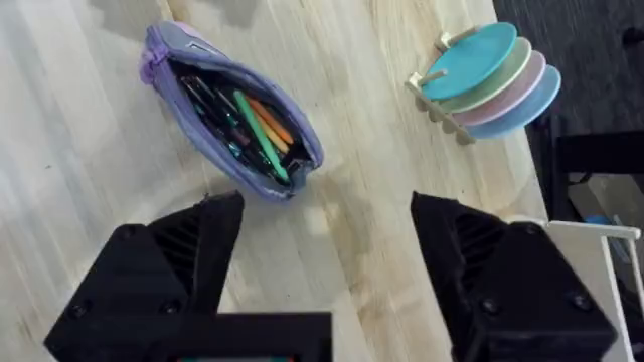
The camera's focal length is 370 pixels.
gripper aperture needed for the soft lavender fabric pouch near column 175, row 43?
(A) 0.087m (B) 0.045m (C) 0.012m (D) 0.023m
(A)
gripper aperture needed for the bag near column 228, row 105?
(A) 0.040m (B) 0.086m (C) 0.019m (D) 0.184m
(B)
Could you tell me how long the soft lavender fabric pouch near column 175, row 43 is in the real world?
(A) 0.198m (B) 0.305m
(A)
real length of the bag near column 228, row 105?
(A) 0.028m (B) 0.054m (C) 0.196m (D) 0.103m
(C)
Given the bag near column 228, row 105 and the soft lavender fabric pouch near column 175, row 43, return the one closer to the camera.
(A) the bag (B) the soft lavender fabric pouch
(B)
how far between the soft lavender fabric pouch near column 175, row 43 and the bag near column 228, row 105
(A) 0.170m (B) 0.079m
(B)
